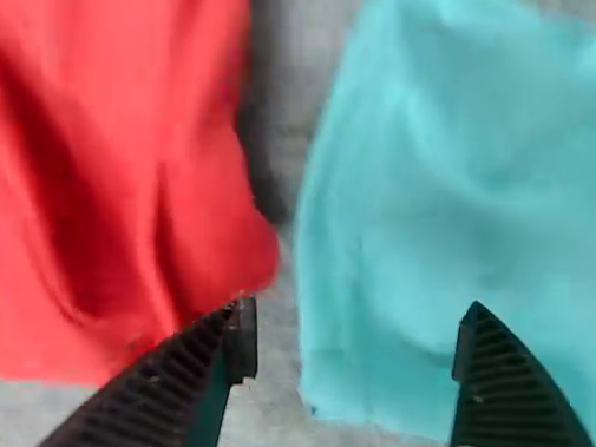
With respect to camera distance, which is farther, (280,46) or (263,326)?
(263,326)

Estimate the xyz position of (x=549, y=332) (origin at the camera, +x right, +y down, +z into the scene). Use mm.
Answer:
(76, 33, 169)

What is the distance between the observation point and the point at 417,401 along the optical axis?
0.177 metres

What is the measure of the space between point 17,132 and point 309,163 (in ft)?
0.253

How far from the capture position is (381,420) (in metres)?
0.178

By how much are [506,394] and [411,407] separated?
0.286ft

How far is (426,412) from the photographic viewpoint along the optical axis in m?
0.179

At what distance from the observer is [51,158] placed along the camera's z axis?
140 millimetres

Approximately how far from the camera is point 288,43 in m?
0.136

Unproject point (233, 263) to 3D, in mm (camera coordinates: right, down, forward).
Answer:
(-18, 11, 149)

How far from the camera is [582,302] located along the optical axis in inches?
6.50

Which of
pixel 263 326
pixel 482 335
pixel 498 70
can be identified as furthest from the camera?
pixel 263 326

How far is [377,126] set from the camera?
0.141 metres

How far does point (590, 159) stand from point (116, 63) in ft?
0.410

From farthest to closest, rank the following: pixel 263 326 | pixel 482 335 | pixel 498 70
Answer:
pixel 263 326 → pixel 498 70 → pixel 482 335

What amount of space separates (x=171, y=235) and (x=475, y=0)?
0.096 meters

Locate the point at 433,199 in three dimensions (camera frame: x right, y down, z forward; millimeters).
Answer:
(37, -7, 150)

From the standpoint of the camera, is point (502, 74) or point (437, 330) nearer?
point (502, 74)

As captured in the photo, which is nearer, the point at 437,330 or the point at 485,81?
the point at 485,81

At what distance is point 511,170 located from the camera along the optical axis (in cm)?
14.7

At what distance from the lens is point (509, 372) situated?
10.2 cm

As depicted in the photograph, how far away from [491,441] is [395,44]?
9.1 cm

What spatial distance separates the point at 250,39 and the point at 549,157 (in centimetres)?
8.4
